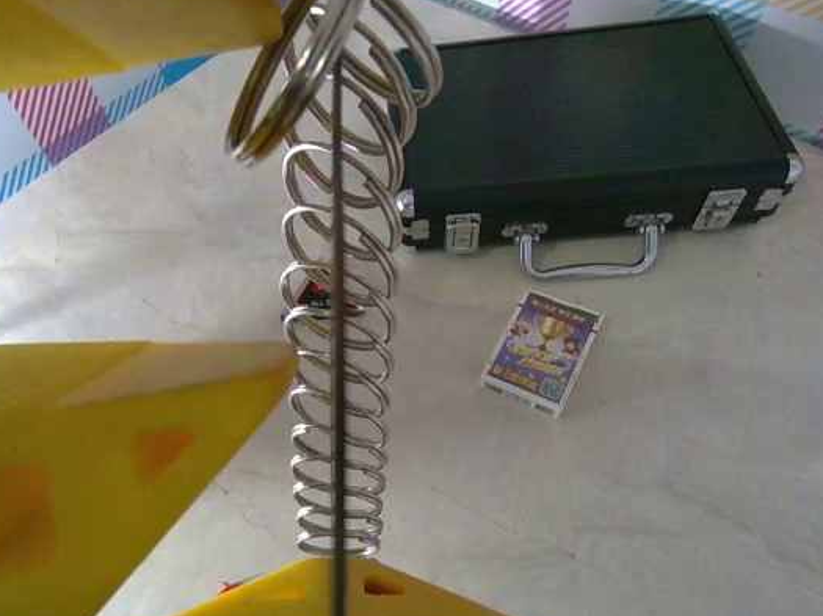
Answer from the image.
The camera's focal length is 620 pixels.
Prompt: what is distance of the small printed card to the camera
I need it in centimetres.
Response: approximately 45.0 centimetres

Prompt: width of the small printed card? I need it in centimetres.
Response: approximately 5.8 centimetres

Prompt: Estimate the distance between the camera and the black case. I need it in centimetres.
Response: approximately 48.4 centimetres

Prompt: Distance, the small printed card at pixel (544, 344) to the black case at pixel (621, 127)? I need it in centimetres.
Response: approximately 19.1 centimetres

